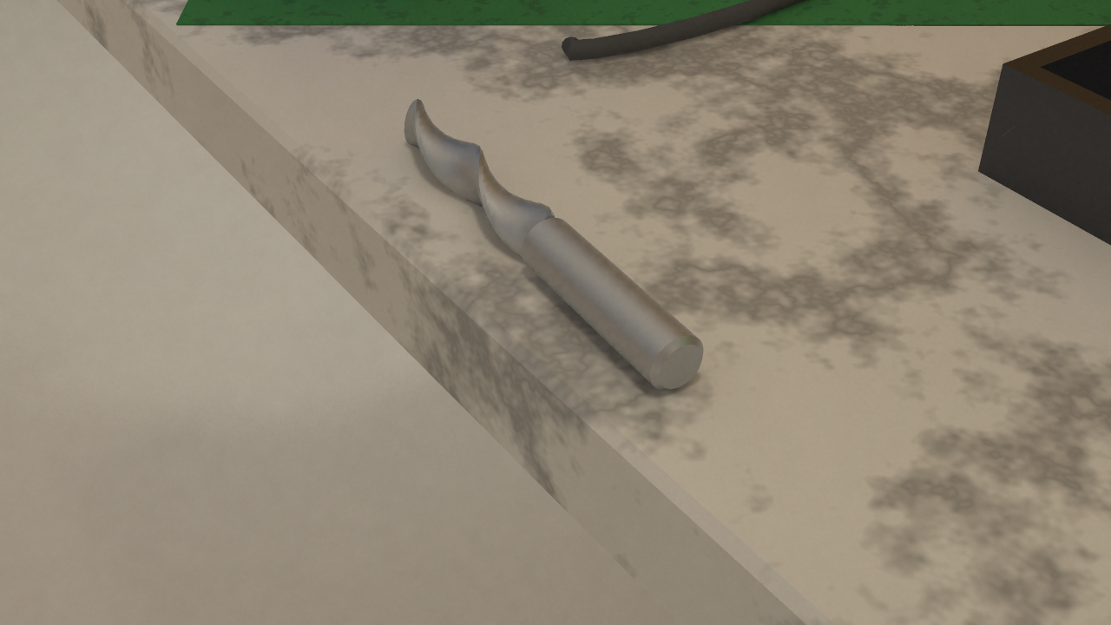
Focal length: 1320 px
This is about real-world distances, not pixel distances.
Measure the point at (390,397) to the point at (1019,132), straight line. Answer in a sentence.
The real-world distance between the point at (390,397) and the point at (1019,132) is approximately 104cm.

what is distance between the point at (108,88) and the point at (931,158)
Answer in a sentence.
The estimated distance from the point at (931,158) to the point at (108,88) is 165cm.

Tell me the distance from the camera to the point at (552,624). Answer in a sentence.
The point at (552,624) has a depth from the camera of 105cm.

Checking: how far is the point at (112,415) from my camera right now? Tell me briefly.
The depth at the point at (112,415) is 125cm.

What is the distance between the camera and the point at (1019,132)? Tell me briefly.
The point at (1019,132) appears at a camera distance of 28cm.

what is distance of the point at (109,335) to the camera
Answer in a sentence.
Looking through the camera, the point at (109,335) is about 135cm away.

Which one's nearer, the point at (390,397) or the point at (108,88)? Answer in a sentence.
In the comparison between the point at (390,397) and the point at (108,88), the closer to the camera is the point at (390,397).

